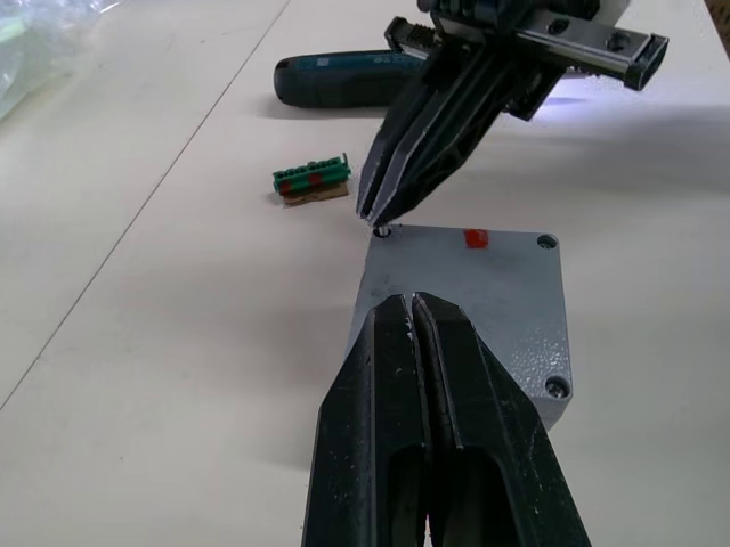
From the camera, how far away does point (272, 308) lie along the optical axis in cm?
24.4

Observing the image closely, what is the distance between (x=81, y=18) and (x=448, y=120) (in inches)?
18.53

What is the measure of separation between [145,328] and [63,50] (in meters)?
0.342

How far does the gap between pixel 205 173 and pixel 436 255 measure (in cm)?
21.1

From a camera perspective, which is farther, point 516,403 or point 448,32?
point 448,32

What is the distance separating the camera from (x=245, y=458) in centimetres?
19.6

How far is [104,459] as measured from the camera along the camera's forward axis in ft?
0.665

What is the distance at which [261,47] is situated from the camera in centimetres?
42.5

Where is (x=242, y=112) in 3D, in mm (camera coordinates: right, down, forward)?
(-100, -130, 362)

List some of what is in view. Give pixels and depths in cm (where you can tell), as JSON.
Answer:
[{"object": "lid", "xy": [468, 309]}, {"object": "electric screwdriver", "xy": [343, 80], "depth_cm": 32.9}]

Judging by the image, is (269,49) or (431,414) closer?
(431,414)

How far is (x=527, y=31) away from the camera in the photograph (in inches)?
5.75

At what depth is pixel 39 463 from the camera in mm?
205

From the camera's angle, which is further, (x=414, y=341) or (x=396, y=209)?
(x=396, y=209)

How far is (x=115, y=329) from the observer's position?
0.246 m

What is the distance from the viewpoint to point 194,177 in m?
0.319

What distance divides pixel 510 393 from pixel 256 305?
7.82 inches

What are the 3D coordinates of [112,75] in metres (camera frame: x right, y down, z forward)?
(-0.237, -0.184, 0.415)
